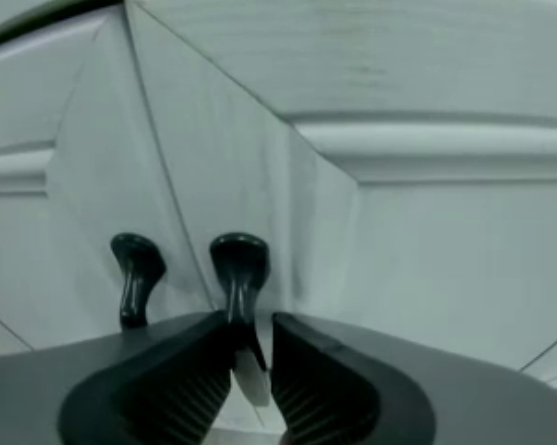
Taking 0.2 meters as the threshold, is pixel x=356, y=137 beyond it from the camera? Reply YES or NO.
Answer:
NO
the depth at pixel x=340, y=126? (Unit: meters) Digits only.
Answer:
0.074
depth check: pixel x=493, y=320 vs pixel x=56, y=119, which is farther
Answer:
pixel x=493, y=320
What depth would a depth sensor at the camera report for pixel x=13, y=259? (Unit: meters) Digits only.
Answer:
0.111
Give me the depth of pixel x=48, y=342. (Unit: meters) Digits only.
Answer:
0.195
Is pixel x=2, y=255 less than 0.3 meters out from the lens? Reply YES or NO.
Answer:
YES
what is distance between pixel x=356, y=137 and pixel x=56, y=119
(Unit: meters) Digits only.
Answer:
0.084
